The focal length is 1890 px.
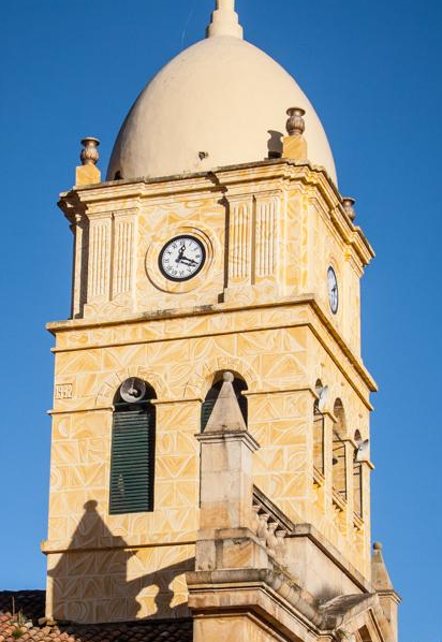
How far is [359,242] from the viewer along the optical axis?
113 ft

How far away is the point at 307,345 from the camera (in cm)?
3074

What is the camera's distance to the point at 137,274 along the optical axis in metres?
32.2

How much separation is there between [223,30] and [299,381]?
8228mm

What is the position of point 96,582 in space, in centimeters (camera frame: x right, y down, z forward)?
(-199, 415, 2997)

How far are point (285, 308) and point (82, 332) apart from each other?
3.59 m

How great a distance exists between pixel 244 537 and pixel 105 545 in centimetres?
591

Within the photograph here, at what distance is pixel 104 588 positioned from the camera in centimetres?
2988

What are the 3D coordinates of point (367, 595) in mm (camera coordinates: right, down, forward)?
(2230, 4175, 28802)

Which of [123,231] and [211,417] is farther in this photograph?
[123,231]

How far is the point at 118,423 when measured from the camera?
31.2 meters

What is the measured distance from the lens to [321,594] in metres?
28.2

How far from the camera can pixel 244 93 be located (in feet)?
109

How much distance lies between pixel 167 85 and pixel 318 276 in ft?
15.0

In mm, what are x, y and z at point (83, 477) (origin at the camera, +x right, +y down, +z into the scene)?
(-2259, 2558, 30889)

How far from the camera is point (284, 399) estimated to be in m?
30.5

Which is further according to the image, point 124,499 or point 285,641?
point 124,499

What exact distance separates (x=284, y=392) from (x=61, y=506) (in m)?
4.10

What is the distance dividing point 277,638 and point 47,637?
3.56 meters

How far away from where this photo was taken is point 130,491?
30.6 meters
